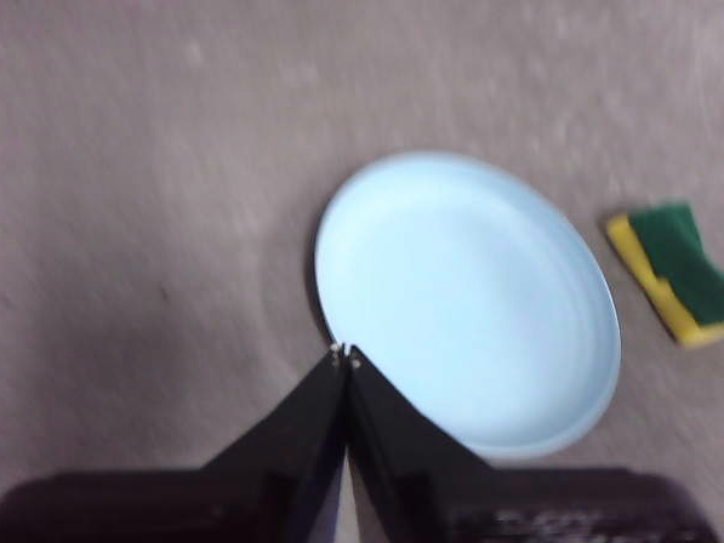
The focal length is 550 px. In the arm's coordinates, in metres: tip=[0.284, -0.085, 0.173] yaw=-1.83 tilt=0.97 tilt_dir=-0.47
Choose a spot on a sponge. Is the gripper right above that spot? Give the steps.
Sponge: pixel (657, 243)
Going straight down, the gripper lands at: (245, 493)
Gap right in the picture: about 0.266 m
Gap up in the picture: about 0.168 m
Picture right, in the arm's axes = (cos(yaw), sin(yaw)) = (cos(-1.83), sin(-1.83)) = (-0.256, -0.967)
Picture up, in the arm's axes = (-sin(yaw), cos(yaw)) = (0.967, -0.256)
Move = gap right * picture right + gap up * picture up = 0.266 * (-0.256, -0.967) + 0.168 * (0.967, -0.256) = (0.094, -0.300) m
Goal = tip + move = (0.284, -0.085) + (0.094, -0.300) = (0.378, -0.385) m
Length of the move = sqrt(0.094^2 + (-0.300)^2) = 0.314 m
Lined up (within 0.02 m)? 0.314 >= 0.02, so no
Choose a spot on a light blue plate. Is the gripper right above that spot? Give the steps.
Light blue plate: pixel (455, 276)
Going straight down, the gripper lands at: (245, 493)
Gap right in the picture: about 0.126 m
Gap up in the picture: about 0.139 m
Picture right, in the arm's axes = (cos(yaw), sin(yaw)) = (cos(-1.83), sin(-1.83)) = (-0.256, -0.967)
Picture up, in the arm's axes = (-sin(yaw), cos(yaw)) = (0.967, -0.256)
Move = gap right * picture right + gap up * picture up = 0.126 * (-0.256, -0.967) + 0.139 * (0.967, -0.256) = (0.102, -0.157) m
Goal = tip + move = (0.284, -0.085) + (0.102, -0.157) = (0.386, -0.242) m
Length of the move = sqrt(0.102^2 + (-0.157)^2) = 0.187 m
Lined up (within 0.02 m)? 0.187 >= 0.02, so no
